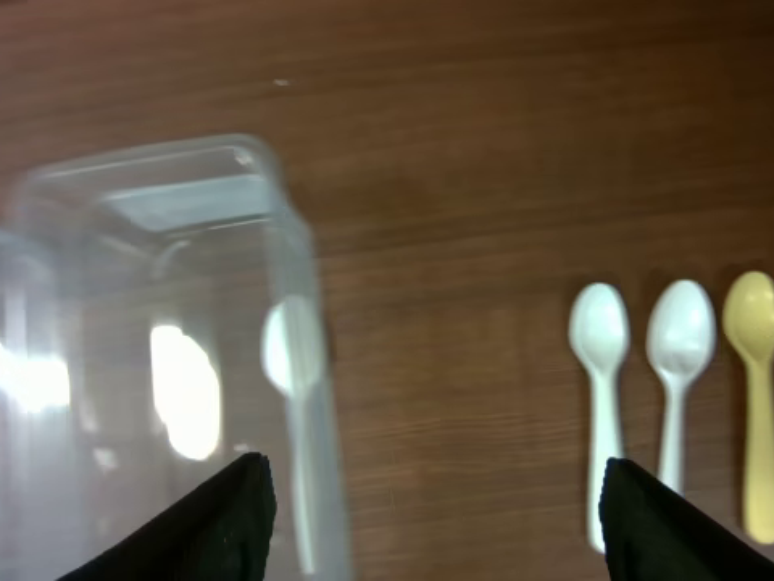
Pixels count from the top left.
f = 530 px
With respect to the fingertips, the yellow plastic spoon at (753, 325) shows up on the right side of the frame.
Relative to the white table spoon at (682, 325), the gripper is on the left.
